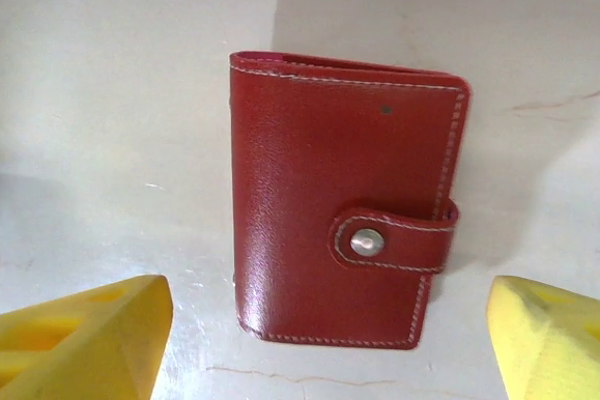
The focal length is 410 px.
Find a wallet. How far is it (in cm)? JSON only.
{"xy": [345, 146], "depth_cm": 12.2}
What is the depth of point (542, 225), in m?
0.140
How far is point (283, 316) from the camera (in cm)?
14.7
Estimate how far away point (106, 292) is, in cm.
8.1
